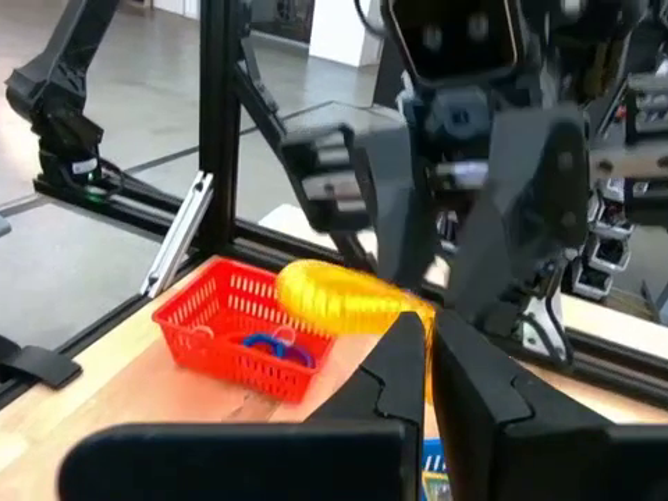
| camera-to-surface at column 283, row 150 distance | 220 mm |
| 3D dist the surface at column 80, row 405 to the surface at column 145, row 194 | 357 mm |
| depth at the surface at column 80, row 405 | 381 mm |
